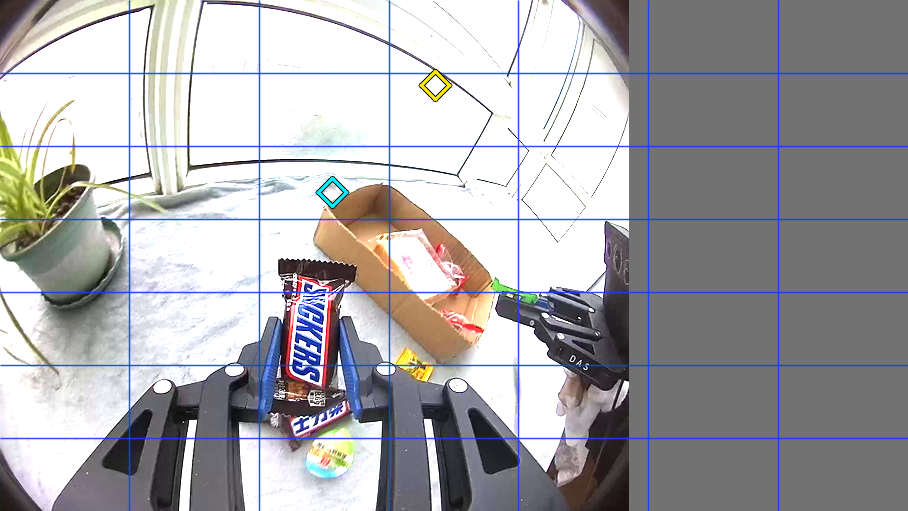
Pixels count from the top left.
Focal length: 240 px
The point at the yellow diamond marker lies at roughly 40 cm from the camera.
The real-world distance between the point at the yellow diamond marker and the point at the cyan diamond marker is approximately 38 cm.
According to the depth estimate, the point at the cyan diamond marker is 44 cm from the camera.
